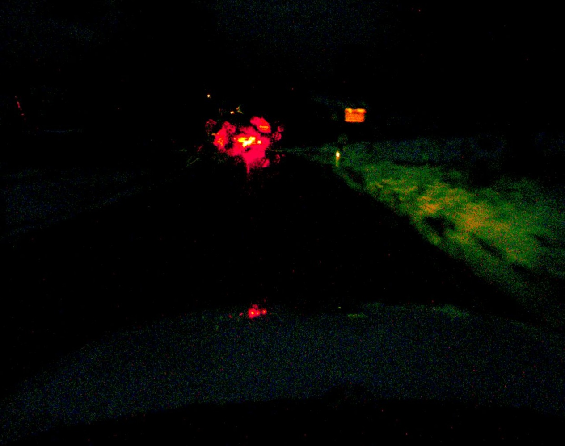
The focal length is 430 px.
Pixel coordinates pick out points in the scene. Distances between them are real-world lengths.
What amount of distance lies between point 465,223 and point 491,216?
0.37m

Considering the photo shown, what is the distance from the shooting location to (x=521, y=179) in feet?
25.6

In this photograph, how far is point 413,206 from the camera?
334 inches

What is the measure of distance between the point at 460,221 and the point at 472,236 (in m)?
0.64

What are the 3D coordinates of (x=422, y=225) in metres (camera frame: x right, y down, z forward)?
(2.29, 0.05, 7.10)

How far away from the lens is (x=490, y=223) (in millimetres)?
5944

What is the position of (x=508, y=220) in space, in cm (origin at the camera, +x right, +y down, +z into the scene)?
(309, -2, 584)

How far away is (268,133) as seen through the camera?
53170 mm

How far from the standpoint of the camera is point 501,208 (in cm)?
647

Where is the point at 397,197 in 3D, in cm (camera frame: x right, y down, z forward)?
(254, -56, 956)

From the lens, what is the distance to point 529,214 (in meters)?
5.79

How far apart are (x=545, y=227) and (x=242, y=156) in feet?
133

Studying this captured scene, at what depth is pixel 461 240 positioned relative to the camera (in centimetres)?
593

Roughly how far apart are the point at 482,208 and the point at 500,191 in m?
0.92

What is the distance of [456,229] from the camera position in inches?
248

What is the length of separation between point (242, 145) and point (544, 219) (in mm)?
40094

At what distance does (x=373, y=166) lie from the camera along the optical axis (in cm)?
1913
